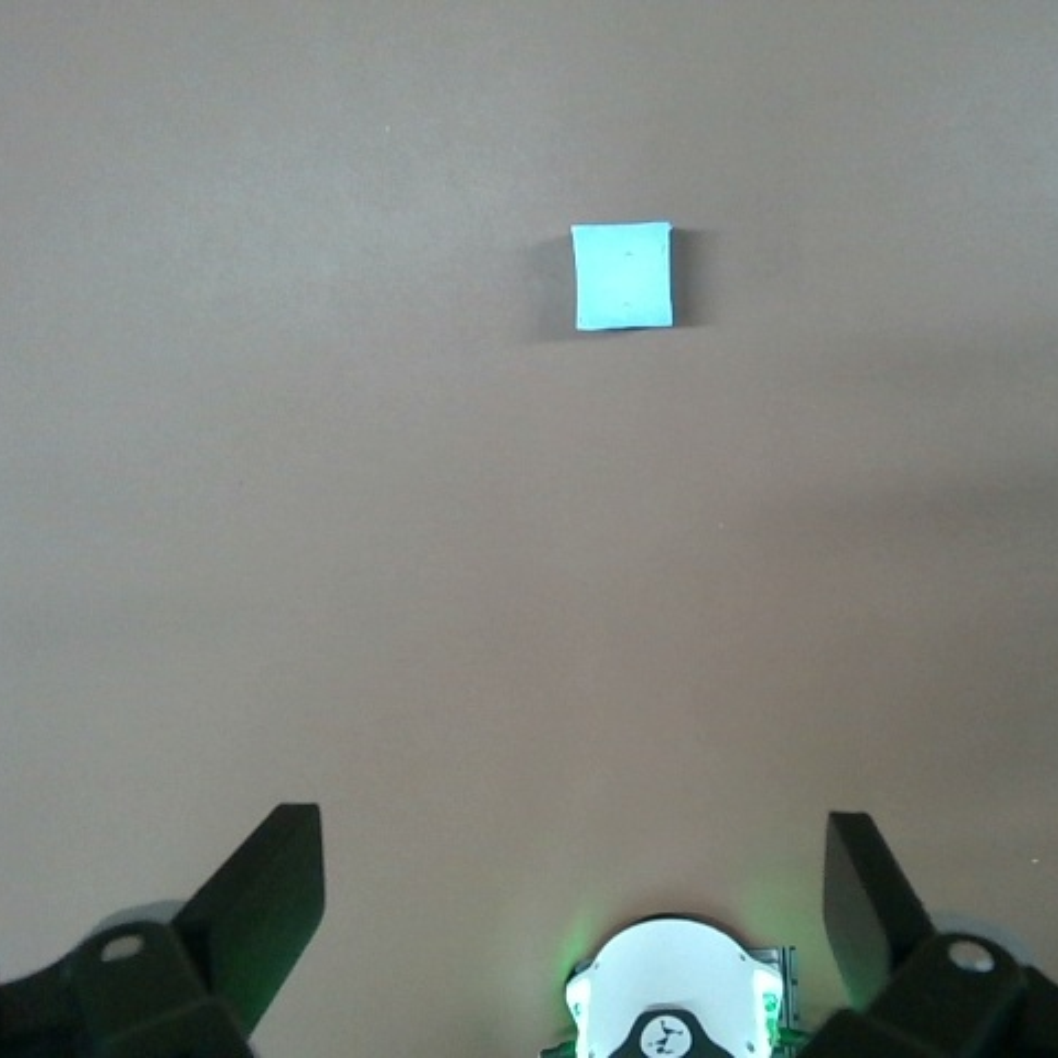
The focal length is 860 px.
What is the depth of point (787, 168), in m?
0.547
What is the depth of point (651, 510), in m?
0.616
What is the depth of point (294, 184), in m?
0.563
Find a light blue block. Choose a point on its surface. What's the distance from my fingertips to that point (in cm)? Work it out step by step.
Where the fingertips would meet: at (574, 861), depth ≈ 16.4 cm
Light blue block: at (624, 258), depth ≈ 51.2 cm
Ahead = object depth − fingertip depth = 51.2 − 16.4 = 34.8 cm
Right of the fingertips ≈ 0.8 cm
Down from the fingertips ≈ -23.0 cm
Straight-line distance = √(ahead² + right² + down²) = √(34.8² + 0.8² + (-23.0)²) = 41.7 cm
